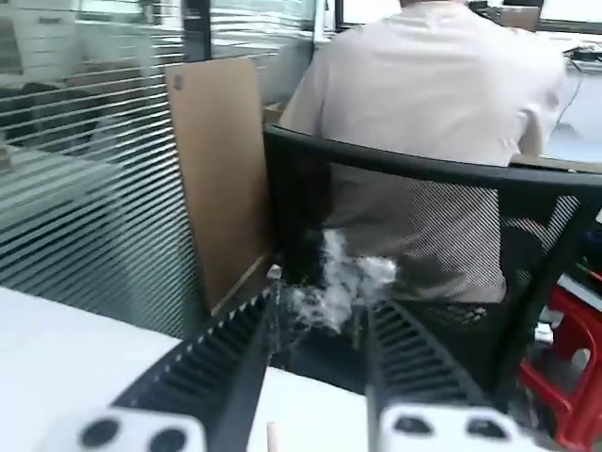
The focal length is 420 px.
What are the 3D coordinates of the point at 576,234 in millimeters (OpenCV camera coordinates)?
(381, 12, 610)

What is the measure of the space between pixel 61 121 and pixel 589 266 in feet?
4.875

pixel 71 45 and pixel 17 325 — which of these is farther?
pixel 71 45

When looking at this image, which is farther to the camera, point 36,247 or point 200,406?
point 36,247

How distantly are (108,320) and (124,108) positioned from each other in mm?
648

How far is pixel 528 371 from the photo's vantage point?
4.657 feet

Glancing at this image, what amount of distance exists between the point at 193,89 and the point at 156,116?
121 mm

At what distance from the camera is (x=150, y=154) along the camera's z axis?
114.2 cm

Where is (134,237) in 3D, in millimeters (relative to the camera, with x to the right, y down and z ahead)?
(-468, 31, 1136)

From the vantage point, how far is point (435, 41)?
2.424ft

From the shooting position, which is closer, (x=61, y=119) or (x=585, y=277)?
(x=61, y=119)

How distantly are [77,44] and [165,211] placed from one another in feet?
1.560

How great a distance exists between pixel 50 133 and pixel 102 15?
0.951ft

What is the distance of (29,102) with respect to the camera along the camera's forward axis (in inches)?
32.81

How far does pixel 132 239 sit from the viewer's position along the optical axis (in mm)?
1129

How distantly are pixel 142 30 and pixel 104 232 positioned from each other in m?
0.505

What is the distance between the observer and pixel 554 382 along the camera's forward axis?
1.449 meters

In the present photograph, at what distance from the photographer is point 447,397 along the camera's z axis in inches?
3.44

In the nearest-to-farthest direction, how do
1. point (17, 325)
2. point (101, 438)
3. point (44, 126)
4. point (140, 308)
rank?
1. point (101, 438)
2. point (17, 325)
3. point (44, 126)
4. point (140, 308)

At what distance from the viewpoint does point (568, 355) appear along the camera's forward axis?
1520 mm

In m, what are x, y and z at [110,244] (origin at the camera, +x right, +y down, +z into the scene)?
(-0.500, 0.045, 1.066)

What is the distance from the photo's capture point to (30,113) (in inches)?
33.04

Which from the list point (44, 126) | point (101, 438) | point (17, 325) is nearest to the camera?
point (101, 438)
